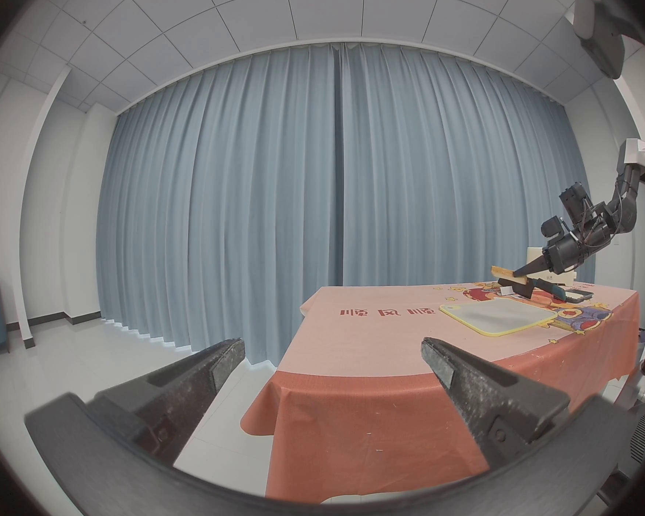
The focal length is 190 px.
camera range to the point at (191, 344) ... 139.1 centimetres
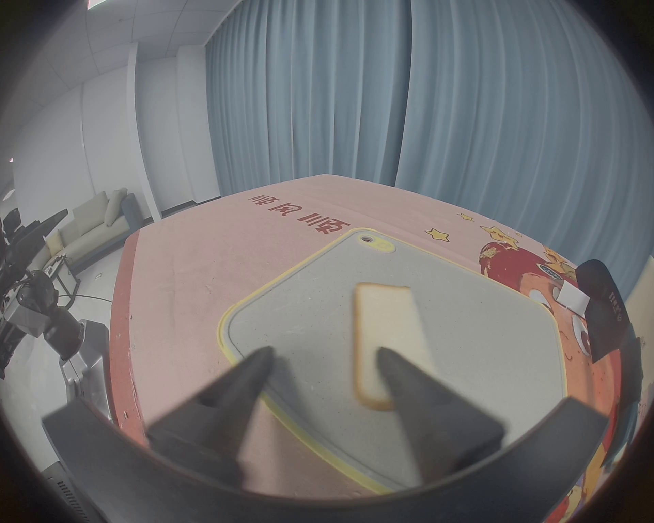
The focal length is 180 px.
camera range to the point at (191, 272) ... 15.2 centimetres
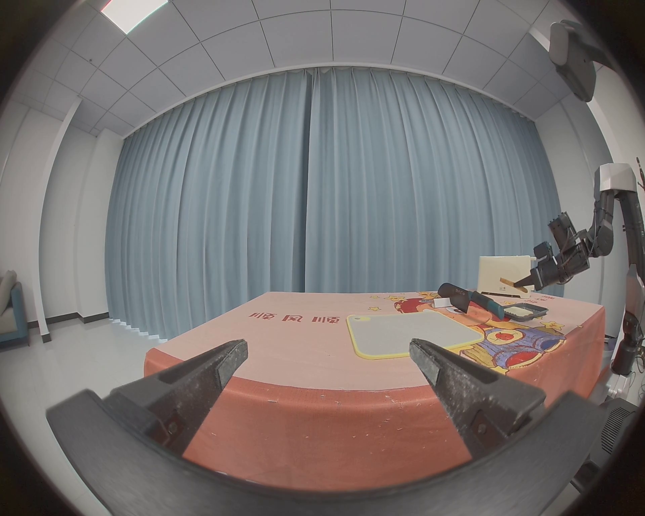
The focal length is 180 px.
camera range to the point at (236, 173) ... 129.9 centimetres
